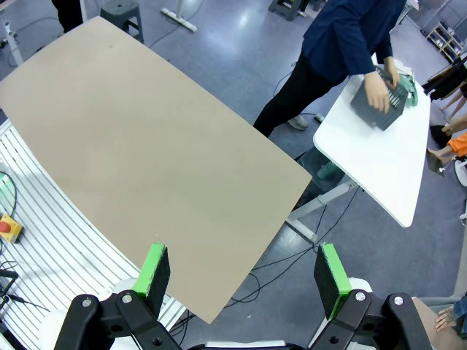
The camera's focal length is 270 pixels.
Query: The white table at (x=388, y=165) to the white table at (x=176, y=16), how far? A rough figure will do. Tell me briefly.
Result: About 2317 mm, straight-line.
